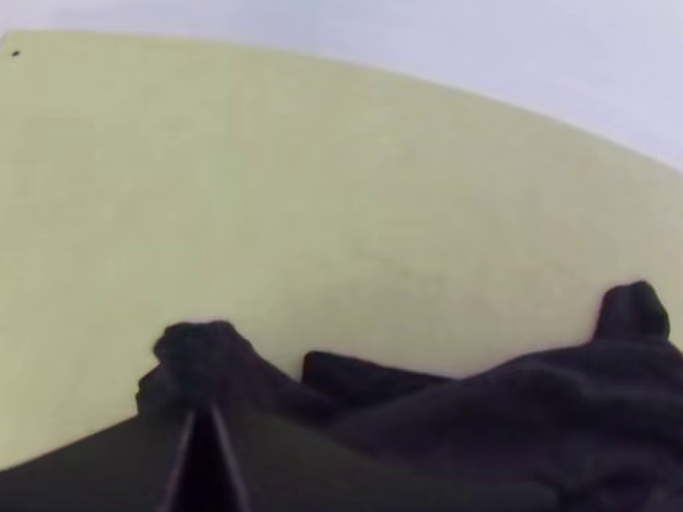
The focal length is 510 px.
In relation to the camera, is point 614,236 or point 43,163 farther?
point 614,236

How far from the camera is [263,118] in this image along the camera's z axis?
0.30 m

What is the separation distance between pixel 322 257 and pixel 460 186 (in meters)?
0.10

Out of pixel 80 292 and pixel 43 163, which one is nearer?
pixel 80 292

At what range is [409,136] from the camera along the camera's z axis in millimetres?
307

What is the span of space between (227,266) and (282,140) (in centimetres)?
8.5

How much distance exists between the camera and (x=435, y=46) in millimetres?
436

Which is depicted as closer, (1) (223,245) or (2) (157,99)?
(1) (223,245)

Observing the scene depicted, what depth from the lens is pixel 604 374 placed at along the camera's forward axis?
23.8cm

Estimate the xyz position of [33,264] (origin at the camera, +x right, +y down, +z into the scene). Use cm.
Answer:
(-16.3, 0.4, 23.6)

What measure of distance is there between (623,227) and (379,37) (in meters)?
0.27

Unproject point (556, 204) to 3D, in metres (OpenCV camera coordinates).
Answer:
(0.141, -0.033, 0.307)

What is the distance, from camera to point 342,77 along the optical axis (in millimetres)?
320

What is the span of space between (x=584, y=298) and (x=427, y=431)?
13.4cm

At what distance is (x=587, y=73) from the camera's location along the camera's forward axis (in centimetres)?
42.3

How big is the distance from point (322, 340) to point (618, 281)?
0.20 m

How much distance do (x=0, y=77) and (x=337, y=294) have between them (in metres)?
0.28

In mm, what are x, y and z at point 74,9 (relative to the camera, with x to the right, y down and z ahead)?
(-257, -261, 427)

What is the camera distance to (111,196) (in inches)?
10.22

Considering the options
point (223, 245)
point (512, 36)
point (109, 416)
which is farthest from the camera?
point (512, 36)

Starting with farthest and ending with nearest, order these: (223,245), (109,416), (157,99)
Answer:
(157,99)
(223,245)
(109,416)

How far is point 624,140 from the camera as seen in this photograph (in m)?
0.48

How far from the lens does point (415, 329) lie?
10.11 inches
